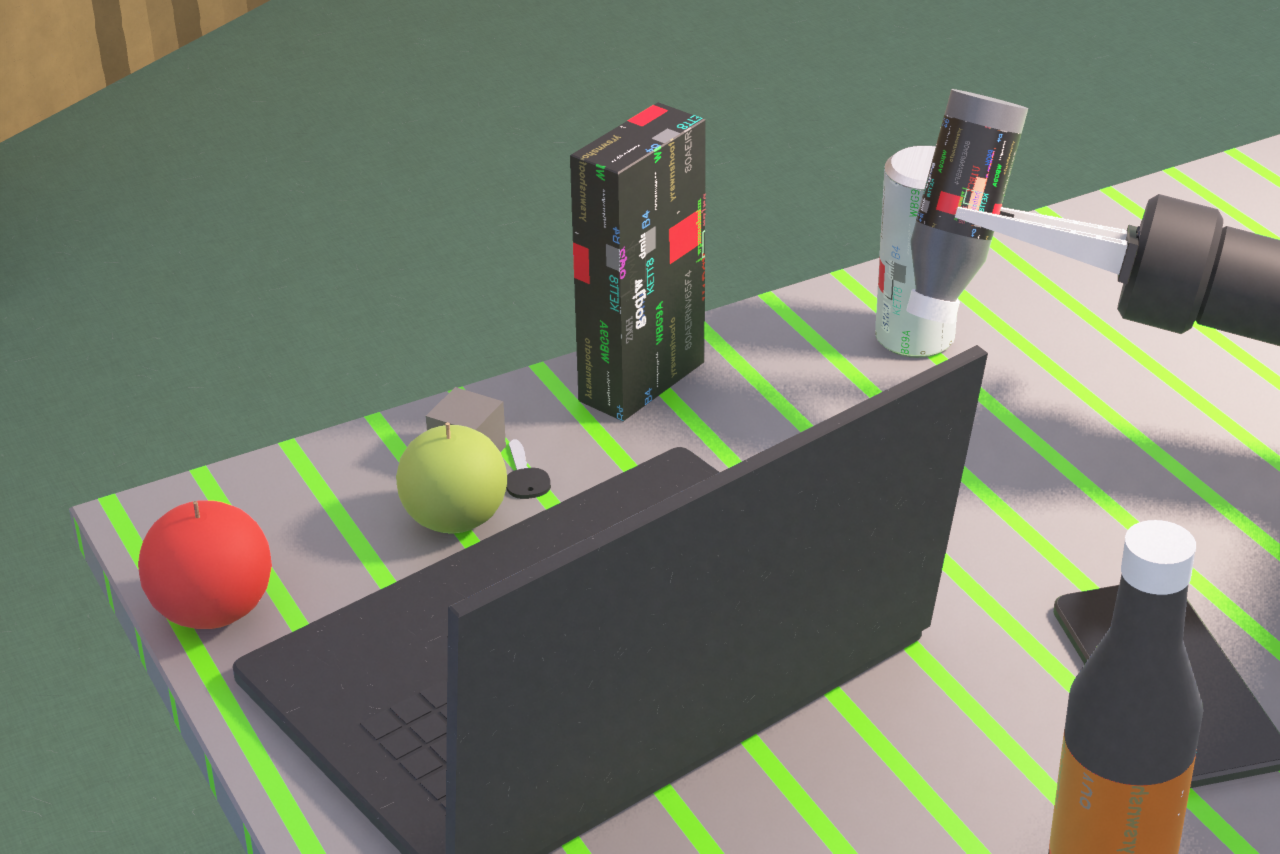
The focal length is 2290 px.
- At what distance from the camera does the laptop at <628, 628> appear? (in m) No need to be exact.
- 1.1 metres
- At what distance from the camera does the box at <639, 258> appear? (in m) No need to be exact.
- 1.4 metres
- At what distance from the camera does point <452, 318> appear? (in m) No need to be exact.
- 3.3 metres
